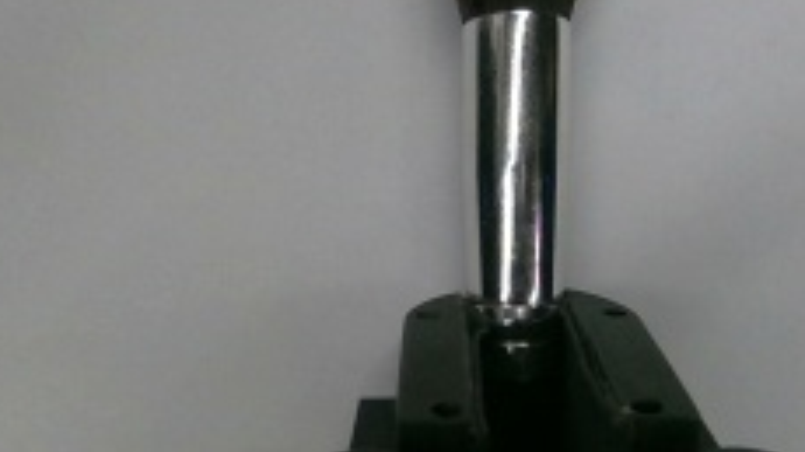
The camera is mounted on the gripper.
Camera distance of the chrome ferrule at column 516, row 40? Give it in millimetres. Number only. 82
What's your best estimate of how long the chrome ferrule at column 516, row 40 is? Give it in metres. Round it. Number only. 0.03
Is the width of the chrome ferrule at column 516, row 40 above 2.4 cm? No.
